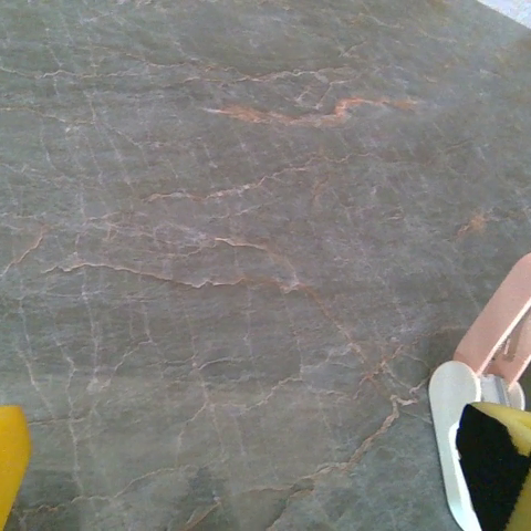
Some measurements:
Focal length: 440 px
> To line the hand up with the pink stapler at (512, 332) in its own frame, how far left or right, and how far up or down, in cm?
Right: 11.5 centimeters, down: 3.3 centimeters.
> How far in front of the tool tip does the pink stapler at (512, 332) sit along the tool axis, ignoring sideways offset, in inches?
3.3 inches.
